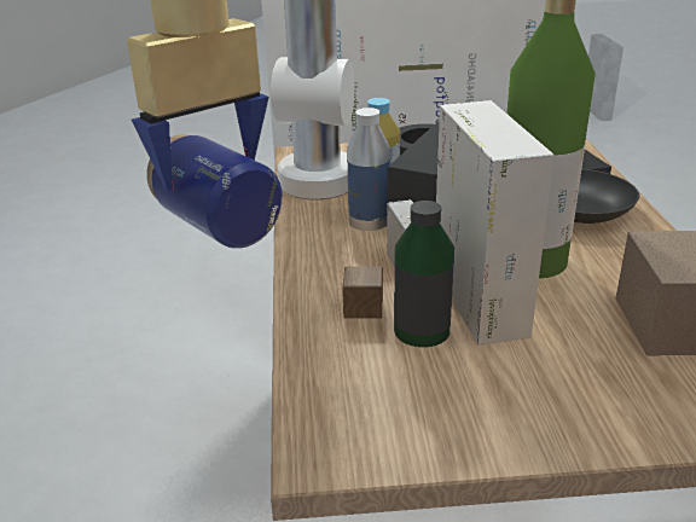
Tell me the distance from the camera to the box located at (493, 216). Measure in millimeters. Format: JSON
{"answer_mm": 693}
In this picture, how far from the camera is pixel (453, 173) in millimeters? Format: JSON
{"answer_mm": 780}
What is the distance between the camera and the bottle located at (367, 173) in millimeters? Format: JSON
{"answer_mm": 950}
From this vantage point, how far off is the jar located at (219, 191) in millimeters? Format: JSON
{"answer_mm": 658}
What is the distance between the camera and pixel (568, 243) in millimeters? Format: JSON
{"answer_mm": 874}
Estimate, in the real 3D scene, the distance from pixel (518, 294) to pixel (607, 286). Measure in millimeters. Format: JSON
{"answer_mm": 171}
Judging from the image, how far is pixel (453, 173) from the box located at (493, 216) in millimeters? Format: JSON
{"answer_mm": 103}
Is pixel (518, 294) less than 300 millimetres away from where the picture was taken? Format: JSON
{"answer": false}
